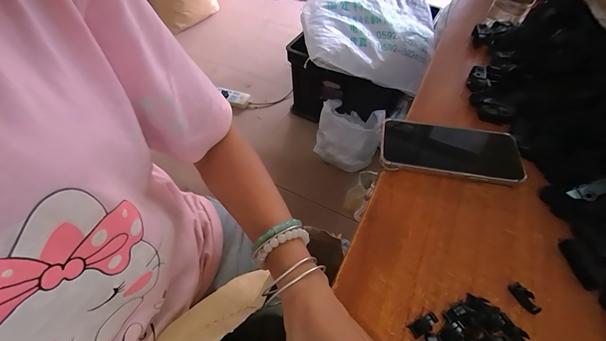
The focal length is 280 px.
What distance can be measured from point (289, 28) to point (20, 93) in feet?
5.72

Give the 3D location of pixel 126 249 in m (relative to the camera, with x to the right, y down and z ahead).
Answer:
(-0.119, 0.053, 0.189)

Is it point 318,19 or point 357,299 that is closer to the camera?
point 357,299

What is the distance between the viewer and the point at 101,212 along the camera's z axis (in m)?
0.16

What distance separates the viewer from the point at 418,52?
0.81 metres

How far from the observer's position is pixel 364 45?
754 millimetres

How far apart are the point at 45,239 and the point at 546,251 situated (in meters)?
0.41

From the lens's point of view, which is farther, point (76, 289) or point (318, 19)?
point (318, 19)

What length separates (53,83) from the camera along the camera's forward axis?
0.456 feet

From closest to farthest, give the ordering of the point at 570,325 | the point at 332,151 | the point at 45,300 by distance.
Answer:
1. the point at 45,300
2. the point at 570,325
3. the point at 332,151

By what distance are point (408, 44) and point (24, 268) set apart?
34.86 inches

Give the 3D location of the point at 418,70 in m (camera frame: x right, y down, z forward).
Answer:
(0.326, -0.283, 0.795)

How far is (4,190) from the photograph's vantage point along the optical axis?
4.63 inches

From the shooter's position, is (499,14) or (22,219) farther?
(499,14)

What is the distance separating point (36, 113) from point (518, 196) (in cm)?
42.1

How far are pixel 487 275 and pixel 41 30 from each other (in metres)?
0.38

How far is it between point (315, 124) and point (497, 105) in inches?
33.46

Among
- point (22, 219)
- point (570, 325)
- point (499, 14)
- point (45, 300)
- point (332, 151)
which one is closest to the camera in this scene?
point (22, 219)

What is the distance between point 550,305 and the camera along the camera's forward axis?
25.8cm

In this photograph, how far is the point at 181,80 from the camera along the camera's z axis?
0.772 feet

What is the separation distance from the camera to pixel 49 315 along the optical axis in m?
0.16

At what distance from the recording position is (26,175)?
0.12 metres

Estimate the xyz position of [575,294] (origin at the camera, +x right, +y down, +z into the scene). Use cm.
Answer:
(25.5, 11.6, 26.3)
